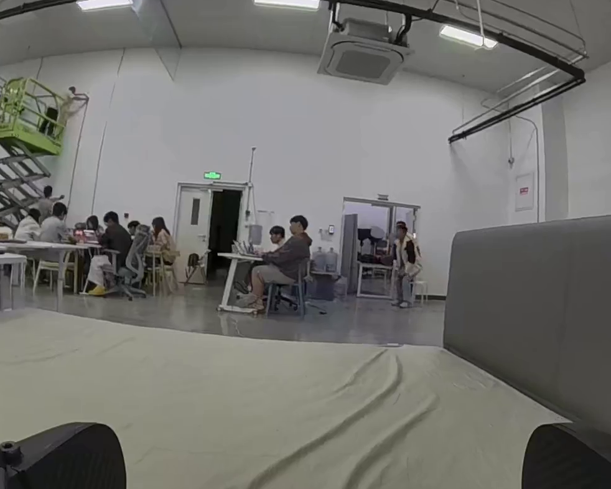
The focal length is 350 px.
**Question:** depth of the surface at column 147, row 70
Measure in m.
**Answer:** 6.863

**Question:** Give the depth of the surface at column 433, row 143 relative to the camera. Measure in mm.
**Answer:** 7409

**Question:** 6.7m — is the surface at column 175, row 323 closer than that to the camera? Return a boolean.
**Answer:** true

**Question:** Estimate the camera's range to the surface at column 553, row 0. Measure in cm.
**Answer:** 383.0

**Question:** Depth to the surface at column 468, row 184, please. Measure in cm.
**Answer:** 744.7

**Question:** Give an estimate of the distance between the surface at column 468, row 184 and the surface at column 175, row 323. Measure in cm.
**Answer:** 680.9

